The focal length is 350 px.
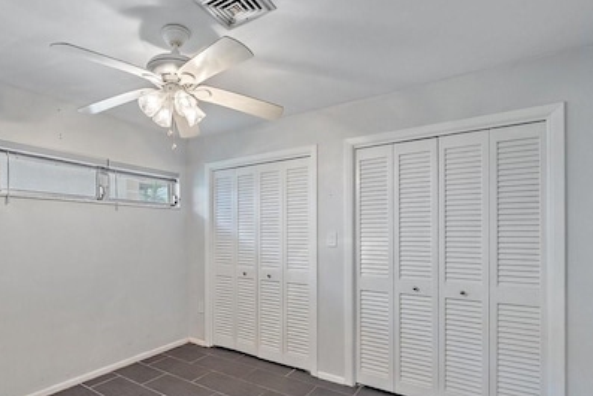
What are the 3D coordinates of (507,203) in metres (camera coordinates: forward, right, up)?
(2.48, 1.27, -0.06)

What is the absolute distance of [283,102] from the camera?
2888 mm

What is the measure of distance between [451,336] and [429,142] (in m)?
1.36

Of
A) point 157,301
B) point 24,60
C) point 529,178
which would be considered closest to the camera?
point 24,60

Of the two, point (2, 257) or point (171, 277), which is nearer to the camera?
point (2, 257)

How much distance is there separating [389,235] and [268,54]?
1.56 metres

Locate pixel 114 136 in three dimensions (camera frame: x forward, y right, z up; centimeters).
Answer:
(293, -166, 55)

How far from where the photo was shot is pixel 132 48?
1888 mm

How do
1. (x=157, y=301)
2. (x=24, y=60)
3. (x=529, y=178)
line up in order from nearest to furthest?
1. (x=24, y=60)
2. (x=529, y=178)
3. (x=157, y=301)

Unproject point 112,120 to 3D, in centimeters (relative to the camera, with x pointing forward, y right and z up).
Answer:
(293, -167, 69)

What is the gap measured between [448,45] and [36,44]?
7.52ft

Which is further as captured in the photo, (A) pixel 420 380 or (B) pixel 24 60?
(A) pixel 420 380

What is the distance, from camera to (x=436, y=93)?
8.92 feet

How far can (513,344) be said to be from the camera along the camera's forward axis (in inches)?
94.1

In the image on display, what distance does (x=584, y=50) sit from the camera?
238cm

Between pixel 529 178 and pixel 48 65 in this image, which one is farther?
pixel 529 178

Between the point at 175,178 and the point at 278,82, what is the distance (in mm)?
1710

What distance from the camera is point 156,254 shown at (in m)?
3.24

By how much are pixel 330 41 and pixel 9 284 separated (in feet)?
8.52

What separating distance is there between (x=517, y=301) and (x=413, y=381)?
894 mm

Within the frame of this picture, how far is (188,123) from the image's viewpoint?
190cm

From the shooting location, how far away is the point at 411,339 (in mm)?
2654

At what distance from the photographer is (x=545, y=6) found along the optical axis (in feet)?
6.42
